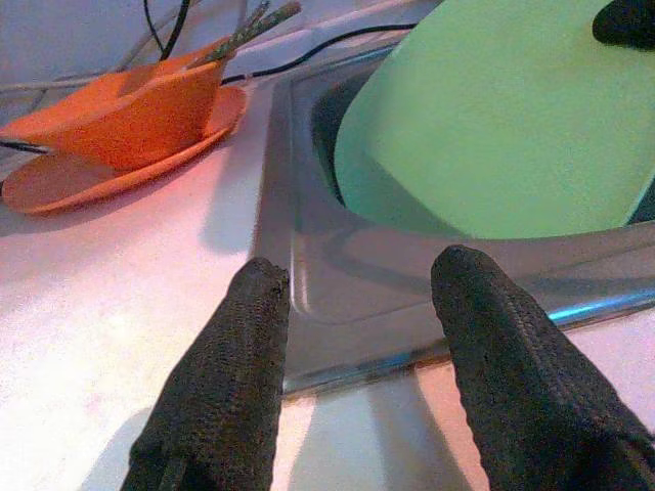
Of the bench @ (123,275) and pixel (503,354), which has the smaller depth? pixel (503,354)
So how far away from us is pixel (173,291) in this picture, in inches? roughly 7.4 in
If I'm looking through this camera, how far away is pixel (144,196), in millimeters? roughly 284 mm
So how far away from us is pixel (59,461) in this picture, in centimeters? roughly 13.1 cm
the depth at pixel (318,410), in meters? roughly 0.117 m
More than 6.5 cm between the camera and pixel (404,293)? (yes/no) yes
